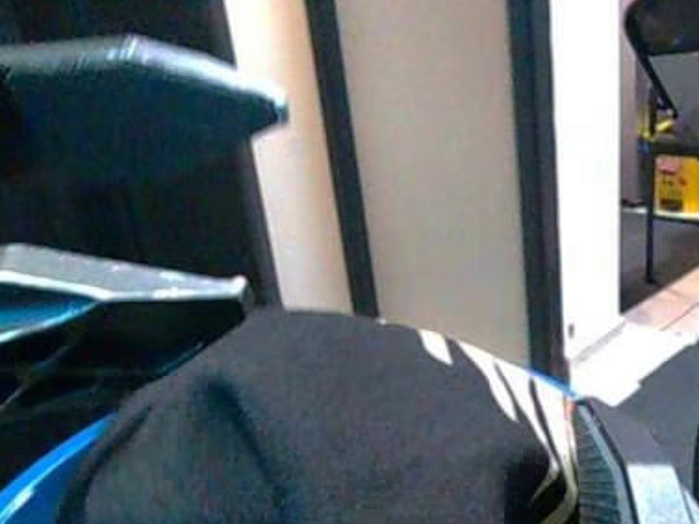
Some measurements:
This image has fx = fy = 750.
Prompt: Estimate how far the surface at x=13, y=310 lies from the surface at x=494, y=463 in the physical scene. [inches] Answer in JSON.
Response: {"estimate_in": 2.8}

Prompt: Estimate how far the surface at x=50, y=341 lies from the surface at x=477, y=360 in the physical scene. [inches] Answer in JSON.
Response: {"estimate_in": 2.9}

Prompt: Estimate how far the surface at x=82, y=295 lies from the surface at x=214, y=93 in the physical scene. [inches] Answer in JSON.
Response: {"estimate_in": 2.8}

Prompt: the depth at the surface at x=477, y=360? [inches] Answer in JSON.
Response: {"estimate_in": 5.6}

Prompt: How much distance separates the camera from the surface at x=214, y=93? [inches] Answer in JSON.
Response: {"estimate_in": 6.4}

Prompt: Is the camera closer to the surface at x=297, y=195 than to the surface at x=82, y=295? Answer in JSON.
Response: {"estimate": false}

